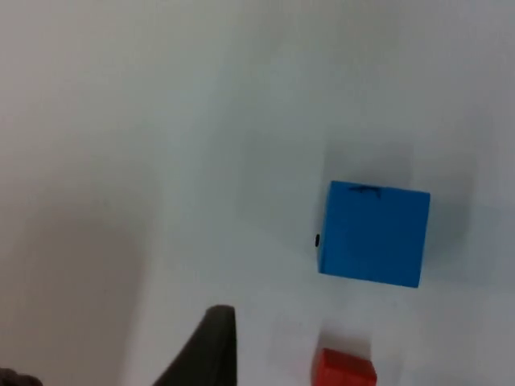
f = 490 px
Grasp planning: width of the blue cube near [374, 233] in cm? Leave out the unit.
5.1
